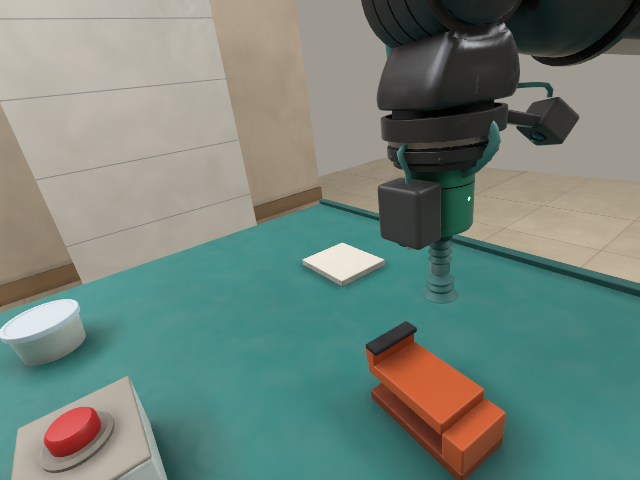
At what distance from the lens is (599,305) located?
0.451 metres

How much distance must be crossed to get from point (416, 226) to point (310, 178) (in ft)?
11.837

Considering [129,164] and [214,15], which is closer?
[129,164]

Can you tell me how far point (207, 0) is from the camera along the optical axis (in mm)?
2143

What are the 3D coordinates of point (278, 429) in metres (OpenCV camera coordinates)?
(-0.041, 0.188, 0.343)

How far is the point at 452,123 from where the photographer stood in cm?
17.3

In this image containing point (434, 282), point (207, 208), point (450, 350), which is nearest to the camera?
point (434, 282)

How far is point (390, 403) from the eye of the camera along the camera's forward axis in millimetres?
340

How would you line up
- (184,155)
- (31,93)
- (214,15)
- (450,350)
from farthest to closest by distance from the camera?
(214,15) → (184,155) → (31,93) → (450,350)

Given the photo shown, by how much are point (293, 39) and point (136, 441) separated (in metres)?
3.592

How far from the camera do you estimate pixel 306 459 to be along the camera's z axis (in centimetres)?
31.1

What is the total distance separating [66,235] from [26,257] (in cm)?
78.8

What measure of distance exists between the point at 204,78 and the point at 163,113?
35.4 centimetres

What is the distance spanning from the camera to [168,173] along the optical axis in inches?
89.01

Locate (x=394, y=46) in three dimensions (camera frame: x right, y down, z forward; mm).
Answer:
(43, -113, 202)

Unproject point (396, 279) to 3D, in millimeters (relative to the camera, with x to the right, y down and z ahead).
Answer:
(127, 65, 574)

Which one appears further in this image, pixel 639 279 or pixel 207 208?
pixel 207 208

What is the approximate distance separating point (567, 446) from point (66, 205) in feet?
7.876

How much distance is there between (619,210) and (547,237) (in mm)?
774

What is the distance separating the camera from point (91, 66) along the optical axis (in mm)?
1896

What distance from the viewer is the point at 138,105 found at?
2.069 meters

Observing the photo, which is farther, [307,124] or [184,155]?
[307,124]

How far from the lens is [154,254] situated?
2337mm
